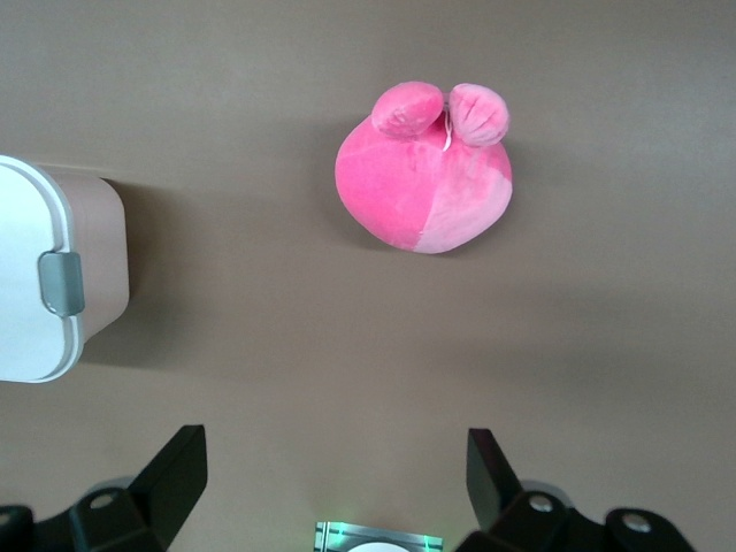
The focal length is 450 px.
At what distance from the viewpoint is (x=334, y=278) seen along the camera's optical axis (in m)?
0.576

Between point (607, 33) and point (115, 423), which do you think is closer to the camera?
point (607, 33)

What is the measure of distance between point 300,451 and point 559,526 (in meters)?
0.601

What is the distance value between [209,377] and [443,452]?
0.347 metres

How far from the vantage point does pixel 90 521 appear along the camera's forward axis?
102 millimetres

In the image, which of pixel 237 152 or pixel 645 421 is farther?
pixel 645 421

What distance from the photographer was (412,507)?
0.658m

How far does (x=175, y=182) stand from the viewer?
55.8 cm

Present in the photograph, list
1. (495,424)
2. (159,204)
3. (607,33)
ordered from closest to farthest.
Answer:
(607,33), (159,204), (495,424)

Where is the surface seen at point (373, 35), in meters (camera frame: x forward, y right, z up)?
(0.501, 0.003, 0.275)

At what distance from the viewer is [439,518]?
0.660m

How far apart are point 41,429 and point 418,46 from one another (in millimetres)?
755

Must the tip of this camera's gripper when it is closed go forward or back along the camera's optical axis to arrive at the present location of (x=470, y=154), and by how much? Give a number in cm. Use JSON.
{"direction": "forward", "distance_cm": 23.0}

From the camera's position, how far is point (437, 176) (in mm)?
397

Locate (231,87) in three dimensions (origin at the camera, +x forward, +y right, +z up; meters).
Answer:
(0.525, -0.165, 0.225)

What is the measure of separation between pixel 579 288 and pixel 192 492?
0.529 metres

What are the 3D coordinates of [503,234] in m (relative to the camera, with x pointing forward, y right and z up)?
(0.548, 0.163, 0.054)

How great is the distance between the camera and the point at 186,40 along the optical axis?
51.5cm

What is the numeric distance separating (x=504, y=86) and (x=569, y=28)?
0.297 feet

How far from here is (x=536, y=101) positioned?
0.508m

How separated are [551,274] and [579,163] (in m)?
0.136

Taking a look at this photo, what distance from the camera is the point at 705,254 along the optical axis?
1.764 feet

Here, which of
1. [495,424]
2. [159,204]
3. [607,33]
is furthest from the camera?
[495,424]

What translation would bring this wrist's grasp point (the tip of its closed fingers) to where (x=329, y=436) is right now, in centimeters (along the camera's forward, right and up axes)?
(47.3, -4.9, -16.8)

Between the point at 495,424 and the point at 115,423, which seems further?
the point at 115,423

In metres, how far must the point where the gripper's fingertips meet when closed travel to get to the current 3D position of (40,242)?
0.415

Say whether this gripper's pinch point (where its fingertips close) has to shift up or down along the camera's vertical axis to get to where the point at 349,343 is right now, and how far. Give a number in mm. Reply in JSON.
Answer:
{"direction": "down", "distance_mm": 28}
